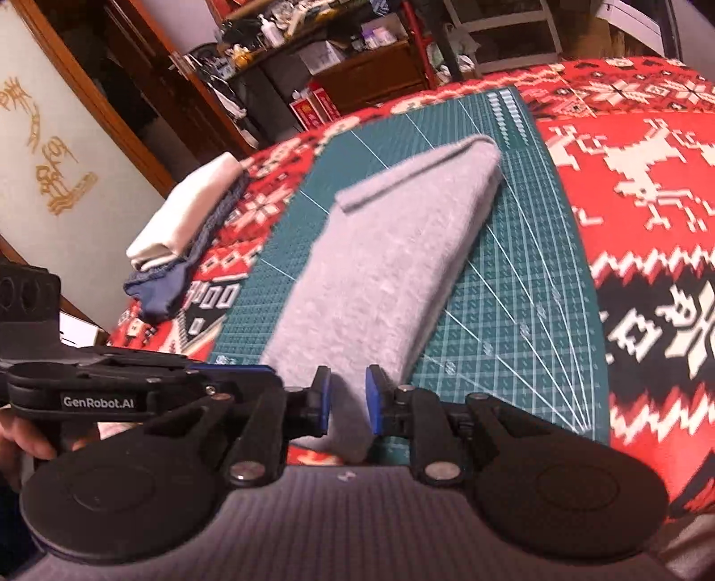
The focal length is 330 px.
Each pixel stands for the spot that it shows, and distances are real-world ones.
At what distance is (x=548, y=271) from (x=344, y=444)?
0.150m

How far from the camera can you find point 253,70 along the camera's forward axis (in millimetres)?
1738

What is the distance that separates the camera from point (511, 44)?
1029 millimetres

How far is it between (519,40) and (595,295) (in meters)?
1.544

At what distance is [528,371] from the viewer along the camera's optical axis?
0.145 metres

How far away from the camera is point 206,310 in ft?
1.133

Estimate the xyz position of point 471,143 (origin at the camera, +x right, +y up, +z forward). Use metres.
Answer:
(0.096, 0.113, 0.221)

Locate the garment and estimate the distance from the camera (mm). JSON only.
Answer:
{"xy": [393, 250], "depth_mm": 194}

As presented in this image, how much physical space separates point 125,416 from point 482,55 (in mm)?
1687

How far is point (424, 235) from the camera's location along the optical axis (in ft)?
0.627

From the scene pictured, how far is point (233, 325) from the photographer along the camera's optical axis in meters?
0.298

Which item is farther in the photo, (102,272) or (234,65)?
(234,65)

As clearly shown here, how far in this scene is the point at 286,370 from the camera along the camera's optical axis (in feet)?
0.626

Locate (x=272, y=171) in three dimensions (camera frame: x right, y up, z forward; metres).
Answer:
(-0.125, 0.209, 0.538)

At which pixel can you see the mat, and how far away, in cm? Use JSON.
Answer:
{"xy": [514, 313], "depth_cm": 16.9}

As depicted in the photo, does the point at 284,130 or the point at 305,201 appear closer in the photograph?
the point at 305,201

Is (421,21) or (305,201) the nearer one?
(305,201)

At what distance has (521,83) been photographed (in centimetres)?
34.9

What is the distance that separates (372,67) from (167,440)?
155.8 centimetres
